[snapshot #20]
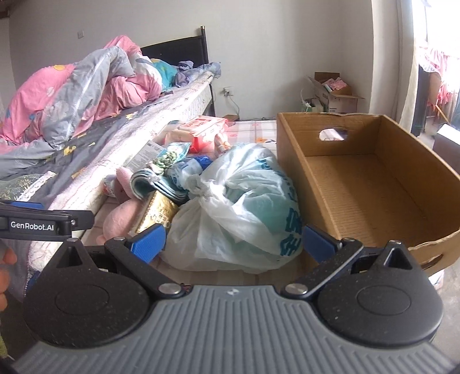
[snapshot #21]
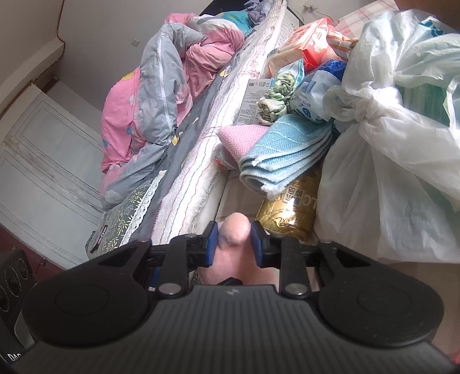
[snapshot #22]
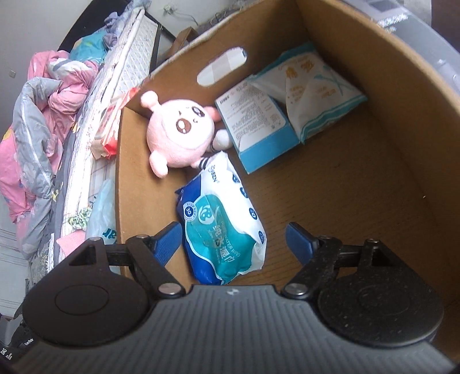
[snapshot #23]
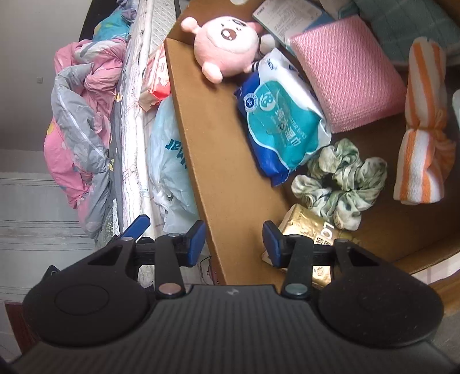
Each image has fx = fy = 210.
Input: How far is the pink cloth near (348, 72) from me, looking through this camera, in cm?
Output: ~14.8 cm.
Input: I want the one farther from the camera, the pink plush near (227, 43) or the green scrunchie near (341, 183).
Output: The pink plush.
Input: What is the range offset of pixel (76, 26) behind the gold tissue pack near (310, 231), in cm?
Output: ~105.1 cm.
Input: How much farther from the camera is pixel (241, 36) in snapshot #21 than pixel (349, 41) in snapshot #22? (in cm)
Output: 78.5 cm.
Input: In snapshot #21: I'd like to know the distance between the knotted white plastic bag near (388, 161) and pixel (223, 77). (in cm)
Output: ~76.3 cm.
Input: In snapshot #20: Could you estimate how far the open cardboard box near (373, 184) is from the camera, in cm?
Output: ~39.5 cm.
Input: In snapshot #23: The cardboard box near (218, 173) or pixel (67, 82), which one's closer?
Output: The cardboard box near (218, 173).
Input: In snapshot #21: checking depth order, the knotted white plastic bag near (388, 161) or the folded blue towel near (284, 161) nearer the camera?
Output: The knotted white plastic bag.
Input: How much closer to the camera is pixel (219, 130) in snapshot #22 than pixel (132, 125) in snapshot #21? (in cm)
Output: 77.5 cm.
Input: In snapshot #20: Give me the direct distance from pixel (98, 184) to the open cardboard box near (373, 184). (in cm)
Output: ~60.1 cm.
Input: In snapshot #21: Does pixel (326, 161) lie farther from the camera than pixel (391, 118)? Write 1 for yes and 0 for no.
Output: 1
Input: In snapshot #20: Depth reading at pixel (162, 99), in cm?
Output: ~105.2 cm.
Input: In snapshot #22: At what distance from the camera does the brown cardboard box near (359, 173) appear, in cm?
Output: ~19.0 cm.
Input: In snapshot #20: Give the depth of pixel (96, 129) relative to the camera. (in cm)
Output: ~88.3 cm.
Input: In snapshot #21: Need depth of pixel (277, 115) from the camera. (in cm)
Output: ~28.6 cm.
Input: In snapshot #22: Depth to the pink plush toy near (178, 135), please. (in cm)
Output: ~24.5 cm.
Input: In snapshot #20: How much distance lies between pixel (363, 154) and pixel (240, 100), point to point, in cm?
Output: ~171.1 cm.
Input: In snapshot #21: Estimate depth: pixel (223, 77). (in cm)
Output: ~75.5 cm.
